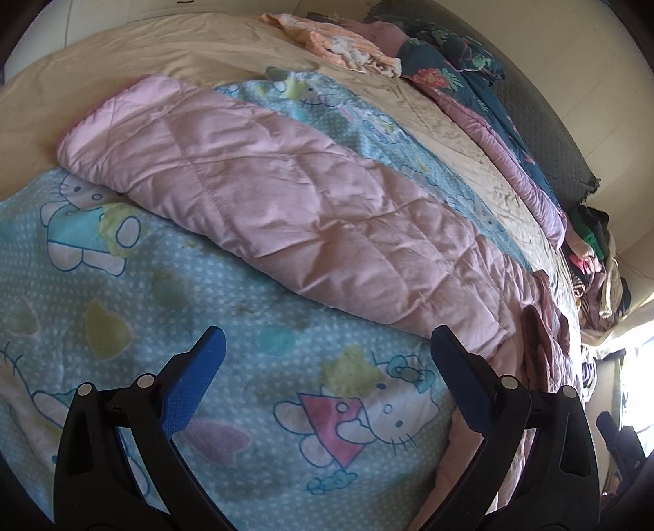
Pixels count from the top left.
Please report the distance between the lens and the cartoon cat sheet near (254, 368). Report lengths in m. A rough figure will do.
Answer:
0.12m.
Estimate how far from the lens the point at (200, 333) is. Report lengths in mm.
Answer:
117mm.
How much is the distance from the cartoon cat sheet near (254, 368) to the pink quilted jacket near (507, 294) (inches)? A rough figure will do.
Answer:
12in.
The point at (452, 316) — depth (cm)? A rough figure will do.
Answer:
16cm.
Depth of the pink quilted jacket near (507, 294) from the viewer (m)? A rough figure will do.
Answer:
0.25m.
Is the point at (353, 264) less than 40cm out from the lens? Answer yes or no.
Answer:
Yes.
